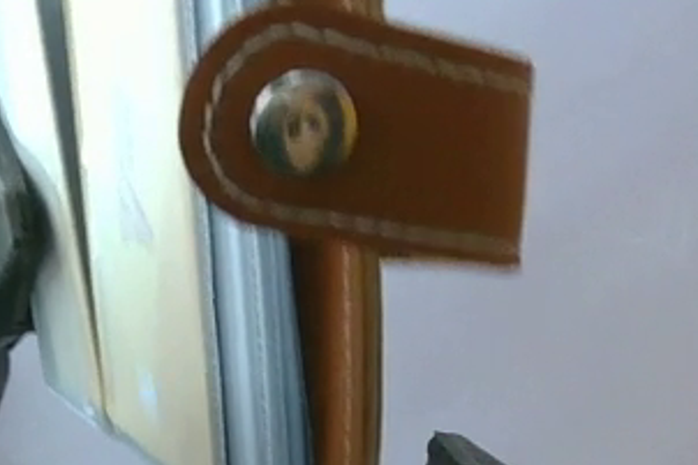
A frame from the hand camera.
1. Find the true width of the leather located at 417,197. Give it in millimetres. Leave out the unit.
20
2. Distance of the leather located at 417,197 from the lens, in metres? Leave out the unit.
0.095
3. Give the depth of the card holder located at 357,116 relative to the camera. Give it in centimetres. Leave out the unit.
9.1
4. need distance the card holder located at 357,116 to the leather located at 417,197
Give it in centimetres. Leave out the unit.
1.0
